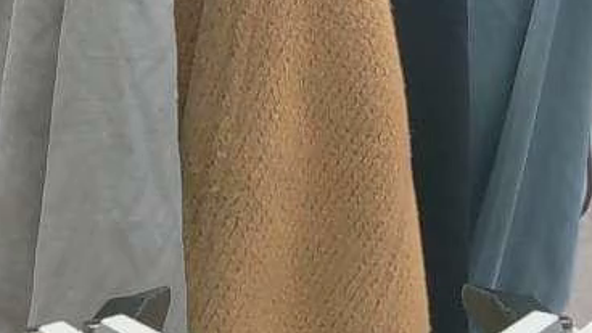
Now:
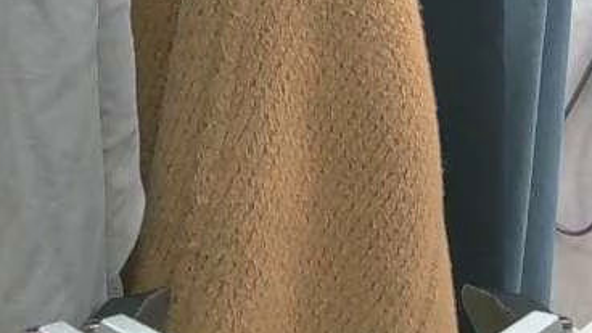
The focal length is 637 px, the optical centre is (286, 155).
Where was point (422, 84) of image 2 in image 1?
[392, 66]
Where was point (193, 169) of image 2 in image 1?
[215, 131]
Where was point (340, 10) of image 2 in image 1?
[328, 8]
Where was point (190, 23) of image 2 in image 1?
[212, 18]
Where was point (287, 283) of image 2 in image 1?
[287, 220]
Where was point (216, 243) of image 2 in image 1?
[232, 187]
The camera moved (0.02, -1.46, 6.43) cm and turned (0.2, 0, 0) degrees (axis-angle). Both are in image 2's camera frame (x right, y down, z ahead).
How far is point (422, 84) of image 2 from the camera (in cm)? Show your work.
Match in image 1: (392, 66)
Lens distortion: small
Without the rotation = (392, 66) rotated by (-0.2, 0, 0) degrees = (392, 68)
Parallax in x = 392 - 422 = -30 px
Pixels from centre = 392 - 286 = 106 px
Depth = (focal length · move right - pixels from centre · move ahead) / parallax = (637 · 0.02 - 106 · 6.43) / (-30) = (12.74 - 681.58) / (-30) = -668.84 / (-30) = 22.3 cm
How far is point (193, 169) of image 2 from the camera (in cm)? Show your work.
Match in image 1: (215, 131)
Lens distortion: small
Without the rotation = (215, 131) rotated by (-0.2, 0, 0) degrees = (215, 133)
Parallax in y = 133 - 169 = -36 px
Pixels from centre = 133 - 155 = -22 px
Depth = (focal length · move down - pixels from centre · move ahead) / parallax = (637 · (-1.46) - (-22) · 6.43) / (-36) = (-930.02 - (-141.46)) / (-36) = -788.56 / (-36) = 21.9 cm
